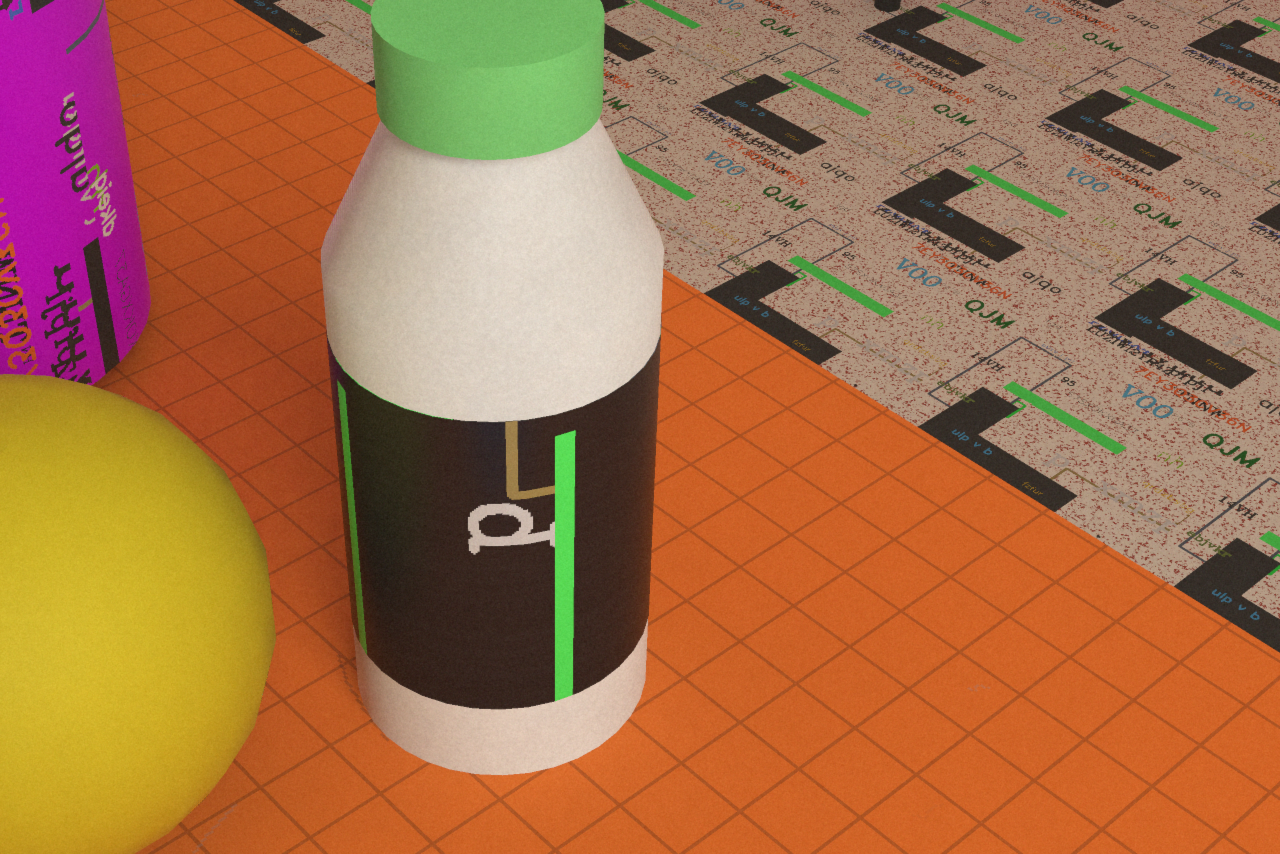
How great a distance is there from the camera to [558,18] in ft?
0.815

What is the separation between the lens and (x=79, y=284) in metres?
0.357

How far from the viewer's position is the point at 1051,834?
298 mm

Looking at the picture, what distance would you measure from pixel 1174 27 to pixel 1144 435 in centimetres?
72.2

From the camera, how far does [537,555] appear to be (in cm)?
27.7

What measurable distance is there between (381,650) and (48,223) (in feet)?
0.352

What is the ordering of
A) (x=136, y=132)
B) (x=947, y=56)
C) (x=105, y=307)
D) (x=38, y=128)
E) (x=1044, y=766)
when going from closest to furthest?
1. (x=1044, y=766)
2. (x=38, y=128)
3. (x=105, y=307)
4. (x=136, y=132)
5. (x=947, y=56)

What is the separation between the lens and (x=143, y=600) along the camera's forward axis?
9.96 inches

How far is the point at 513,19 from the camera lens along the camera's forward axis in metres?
0.248

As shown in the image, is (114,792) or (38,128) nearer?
(114,792)

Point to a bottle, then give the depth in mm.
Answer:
(495, 388), 257 mm

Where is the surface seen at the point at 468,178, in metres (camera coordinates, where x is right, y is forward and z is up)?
(-0.022, 0.248, 0.032)

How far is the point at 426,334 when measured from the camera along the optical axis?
0.832 ft

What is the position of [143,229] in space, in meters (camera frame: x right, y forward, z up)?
(-0.108, 0.424, 0.043)

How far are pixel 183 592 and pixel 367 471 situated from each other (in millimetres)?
32

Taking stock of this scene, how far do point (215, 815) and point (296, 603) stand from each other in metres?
0.047

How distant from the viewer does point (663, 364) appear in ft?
1.281

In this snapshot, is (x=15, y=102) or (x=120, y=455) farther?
(x=15, y=102)
